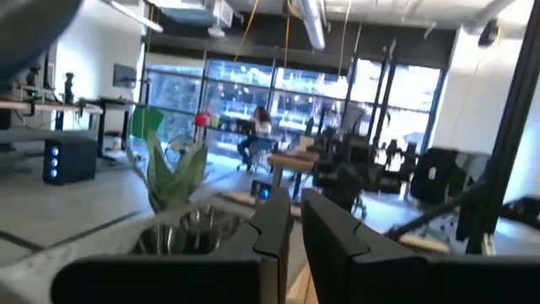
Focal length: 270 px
> What's the range from the camera to pixel (491, 165)? Roughly is fine.
2 ft
> Which one's further back, pixel (270, 73) or pixel (450, 163)?
Pixel (270, 73)
> How far is pixel (450, 163) from pixel (270, 73)? Roughly is fine.
10 ft
> What depth would a depth sensor at the camera report for pixel (480, 47)? Roughly is fine.
11 ft
> Find the depth of pixel (352, 32). Roughly is fine.
14 ft
